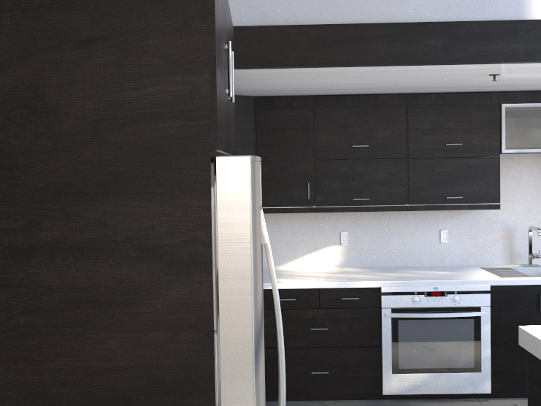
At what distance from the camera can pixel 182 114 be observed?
111 cm

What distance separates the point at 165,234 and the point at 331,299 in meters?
3.75

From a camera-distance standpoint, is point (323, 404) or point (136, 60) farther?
point (323, 404)

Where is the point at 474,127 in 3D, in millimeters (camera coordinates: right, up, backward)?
(1576, 585, -5039)

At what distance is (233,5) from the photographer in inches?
118

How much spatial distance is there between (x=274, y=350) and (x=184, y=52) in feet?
12.8

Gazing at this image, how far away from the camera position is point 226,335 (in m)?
1.15

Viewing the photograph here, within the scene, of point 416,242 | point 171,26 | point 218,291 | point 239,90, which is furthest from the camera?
point 416,242

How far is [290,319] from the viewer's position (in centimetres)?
476

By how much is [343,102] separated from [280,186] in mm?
811

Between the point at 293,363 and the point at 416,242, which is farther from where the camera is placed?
the point at 416,242

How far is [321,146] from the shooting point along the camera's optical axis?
16.5 feet

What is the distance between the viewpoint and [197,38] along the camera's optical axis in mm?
1102

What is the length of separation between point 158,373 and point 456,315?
3.94 m

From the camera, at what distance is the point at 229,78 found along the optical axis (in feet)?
4.73

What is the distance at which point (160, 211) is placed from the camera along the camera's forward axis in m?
1.12

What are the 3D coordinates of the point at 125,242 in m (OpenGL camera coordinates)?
(-0.25, -0.07, -1.12)

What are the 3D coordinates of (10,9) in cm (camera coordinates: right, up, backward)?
(-45, 33, -109)

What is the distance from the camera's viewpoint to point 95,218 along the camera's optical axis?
3.66ft

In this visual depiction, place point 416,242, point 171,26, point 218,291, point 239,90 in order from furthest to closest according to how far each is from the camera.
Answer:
point 416,242 > point 239,90 > point 218,291 > point 171,26

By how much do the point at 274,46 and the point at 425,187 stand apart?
2.47 m

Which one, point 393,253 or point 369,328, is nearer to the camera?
point 369,328

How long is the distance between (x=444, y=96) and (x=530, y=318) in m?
1.77
